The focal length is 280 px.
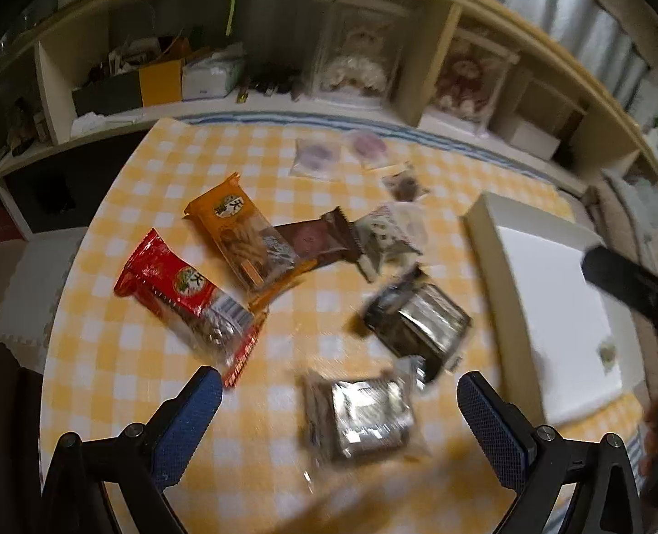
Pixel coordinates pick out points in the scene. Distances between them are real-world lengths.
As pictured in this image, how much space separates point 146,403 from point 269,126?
35.3cm

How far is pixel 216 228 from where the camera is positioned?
0.778 feet

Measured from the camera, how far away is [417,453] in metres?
0.188

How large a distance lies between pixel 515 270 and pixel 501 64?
1.306ft

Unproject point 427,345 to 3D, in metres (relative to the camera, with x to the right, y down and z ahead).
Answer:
(0.076, 0.060, 0.213)

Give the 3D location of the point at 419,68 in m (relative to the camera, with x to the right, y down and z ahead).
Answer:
(0.139, -0.322, 0.373)

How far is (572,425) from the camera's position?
0.211m

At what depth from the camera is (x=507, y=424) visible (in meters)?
0.062

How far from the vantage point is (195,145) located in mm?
320

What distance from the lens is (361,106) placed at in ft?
1.477

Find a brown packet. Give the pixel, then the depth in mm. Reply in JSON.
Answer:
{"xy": [311, 241], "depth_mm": 262}

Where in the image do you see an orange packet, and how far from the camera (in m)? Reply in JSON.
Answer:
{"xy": [236, 229], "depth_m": 0.237}

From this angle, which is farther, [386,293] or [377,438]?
[386,293]

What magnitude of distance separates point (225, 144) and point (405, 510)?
421mm

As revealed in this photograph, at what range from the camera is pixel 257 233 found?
237mm

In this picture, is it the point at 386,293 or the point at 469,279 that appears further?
the point at 469,279

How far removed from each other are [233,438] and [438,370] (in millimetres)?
163

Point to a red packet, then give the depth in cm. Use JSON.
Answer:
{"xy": [179, 289], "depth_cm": 20.1}

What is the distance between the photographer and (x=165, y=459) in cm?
5.6

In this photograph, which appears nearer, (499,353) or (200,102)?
(499,353)
